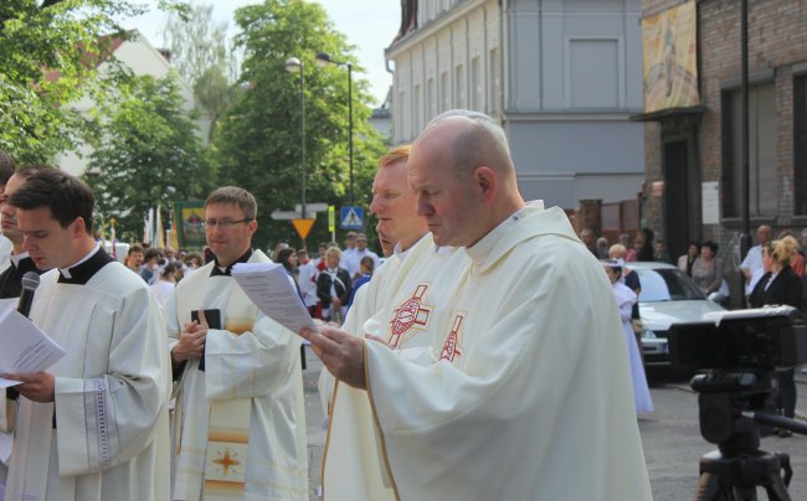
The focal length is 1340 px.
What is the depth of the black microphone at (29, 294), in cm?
511.3
